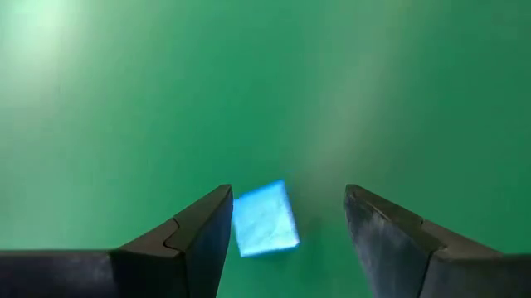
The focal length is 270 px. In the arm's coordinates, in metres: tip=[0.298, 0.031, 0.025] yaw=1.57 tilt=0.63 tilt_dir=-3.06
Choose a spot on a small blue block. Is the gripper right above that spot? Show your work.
Small blue block: pixel (265, 218)
Spot straight below the gripper: (290, 203)
Offset right in the image ≈ -0.012 m
Offset up in the image ≈ -0.007 m
Image right, in the arm's axes = (cos(yaw), sin(yaw)) = (cos(1.57), sin(1.57)) = (0.001, 1.000)
Image up, in the arm's axes = (-sin(yaw), cos(yaw)) = (-1.000, 0.001)
Move = offset right × image right + offset up × image up = -0.012 × (0.001, 1.000) + (-0.007) × (-1.000, 0.001) = (0.007, -0.012) m
New position = tip + move = (0.298, 0.031) + (0.007, -0.012) = (0.305, 0.019) m
Distance to move = √(0.007² + (-0.012)²) = 0.014 m
Lined up (within 0.02 m)? 0.014 < 0.02, so yes
